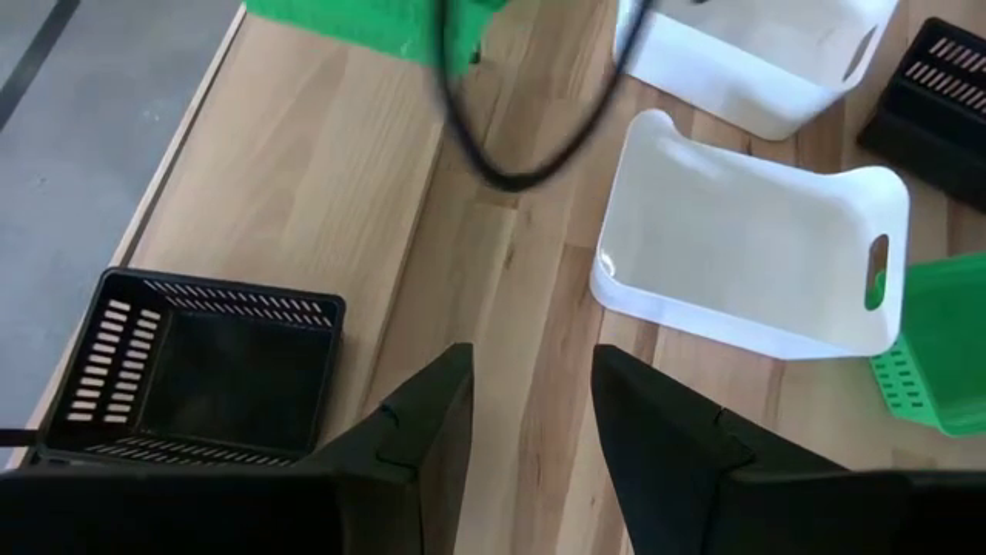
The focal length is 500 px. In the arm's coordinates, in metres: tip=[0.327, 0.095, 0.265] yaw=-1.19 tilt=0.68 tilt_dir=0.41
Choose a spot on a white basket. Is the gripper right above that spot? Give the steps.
White basket: at (758, 60)
Where the gripper would land: (521, 428)
Error right in the image: about 0.184 m
Error up in the image: about 0.263 m
Image right, in the arm's axes = (cos(yaw), sin(yaw)) = (cos(-1.19), sin(-1.19)) = (0.372, -0.928)
Image up, in the arm's axes = (-sin(yaw), cos(yaw)) = (0.928, 0.372)
Move = error right * image right + error up * image up = 0.184 * (0.372, -0.928) + 0.263 * (0.928, 0.372) = (0.313, -0.073) m
Goal = tip + move = (0.327, 0.095) + (0.313, -0.073) = (0.640, 0.022) m
Distance to move = sqrt(0.313^2 + (-0.073)^2) = 0.321 m
Lined up (within 0.02 m)? 0.321 >= 0.02, so no
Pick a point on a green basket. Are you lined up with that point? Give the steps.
Green basket: at (946, 375)
Where the gripper would land: (521, 428)
Error right in the image: about 0.328 m
Error up in the image: about 0.037 m
Image right, in the arm's axes = (cos(yaw), sin(yaw)) = (cos(-1.19), sin(-1.19)) = (0.372, -0.928)
Image up, in the arm's axes = (-sin(yaw), cos(yaw)) = (0.928, 0.372)
Move = error right * image right + error up * image up = 0.328 * (0.372, -0.928) + 0.037 * (0.928, 0.372) = (0.156, -0.291) m
Goal = tip + move = (0.327, 0.095) + (0.156, -0.291) = (0.483, -0.196) m
Distance to move = sqrt(0.156^2 + (-0.291)^2) = 0.330 m
Lined up (within 0.02 m)? 0.330 >= 0.02, so no
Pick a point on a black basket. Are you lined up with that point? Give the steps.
Black basket: at (204, 361)
Where the gripper would land: (521, 428)
Error right in the image: about -0.228 m
Error up in the image: about 0.045 m
Image right, in the arm's axes = (cos(yaw), sin(yaw)) = (cos(-1.19), sin(-1.19)) = (0.372, -0.928)
Image up, in the arm's axes = (-sin(yaw), cos(yaw)) = (0.928, 0.372)
Move = error right * image right + error up * image up = -0.228 * (0.372, -0.928) + 0.045 * (0.928, 0.372) = (-0.043, 0.228) m
Goal = tip + move = (0.327, 0.095) + (-0.043, 0.228) = (0.284, 0.323) m
Distance to move = sqrt((-0.043)^2 + 0.228^2) = 0.232 m
Lined up (within 0.02 m)? 0.232 >= 0.02, so no
